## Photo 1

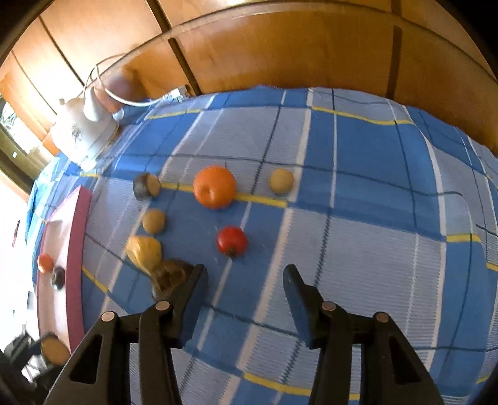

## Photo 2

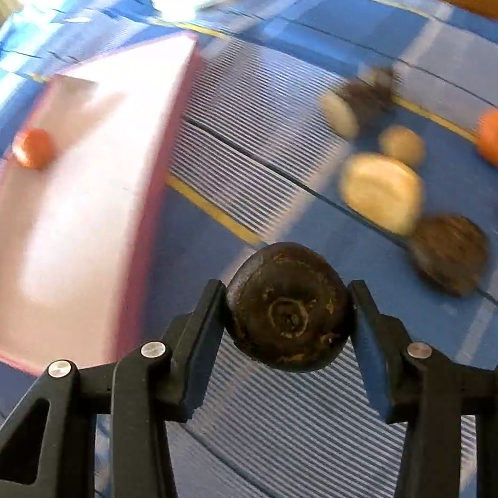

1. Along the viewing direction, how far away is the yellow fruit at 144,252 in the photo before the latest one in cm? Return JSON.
{"estimate_cm": 16.1}
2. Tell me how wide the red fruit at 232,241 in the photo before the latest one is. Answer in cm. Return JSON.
{"estimate_cm": 2.7}
